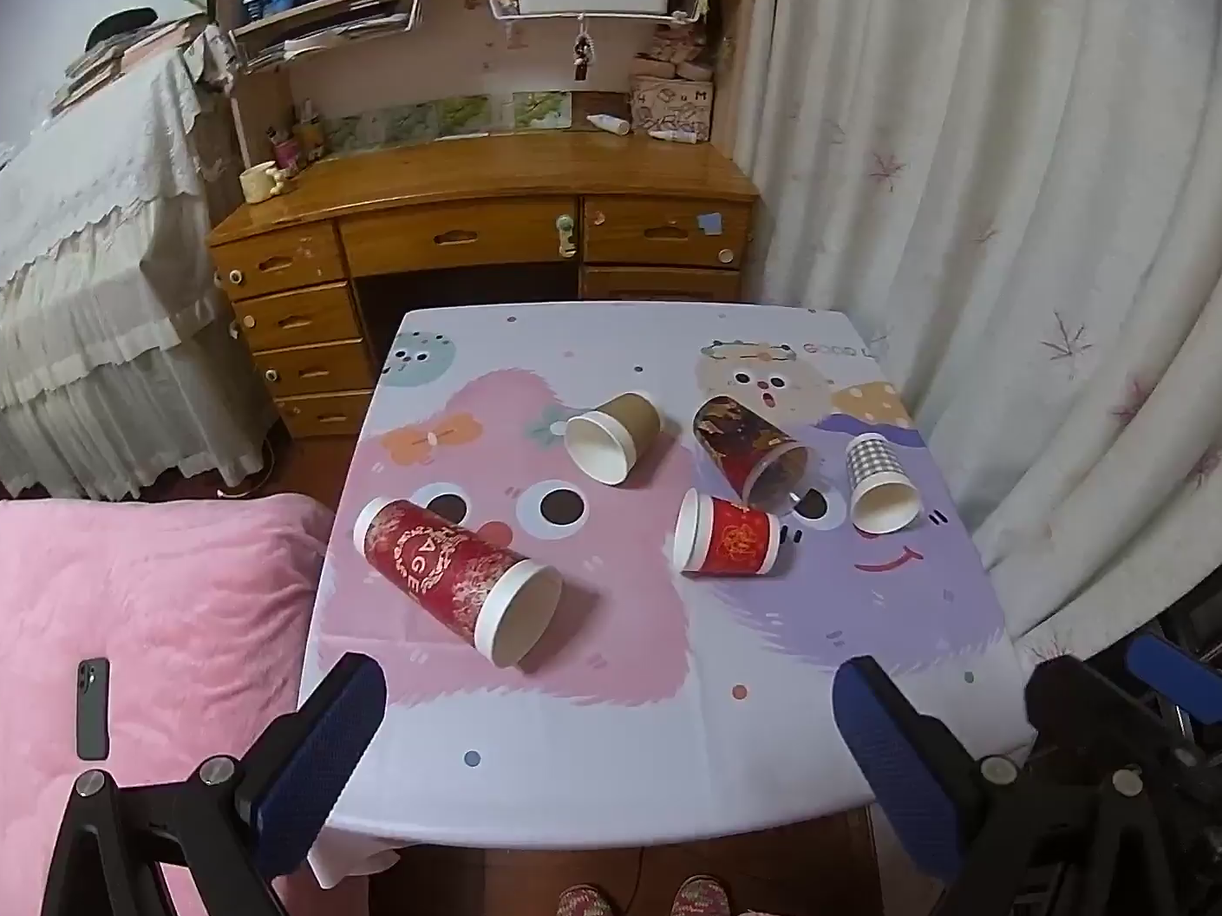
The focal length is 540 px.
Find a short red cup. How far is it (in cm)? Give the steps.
Pixel: (719, 536)
Edges: (675, 529), (779, 540)
Apparent span = √((779 - 675)² + (540 - 529)²) = 105 px
Actual span ≈ 9.5 cm
Depth = focal length · actual span / apparent span = 540 · 9.5 / 105 = 48.9 cm
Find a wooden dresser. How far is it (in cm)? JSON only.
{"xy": [651, 219], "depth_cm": 102.9}
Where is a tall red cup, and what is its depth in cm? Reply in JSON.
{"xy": [493, 595], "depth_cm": 39.1}
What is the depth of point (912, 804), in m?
0.07
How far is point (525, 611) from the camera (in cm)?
41.6
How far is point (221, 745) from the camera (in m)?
0.46
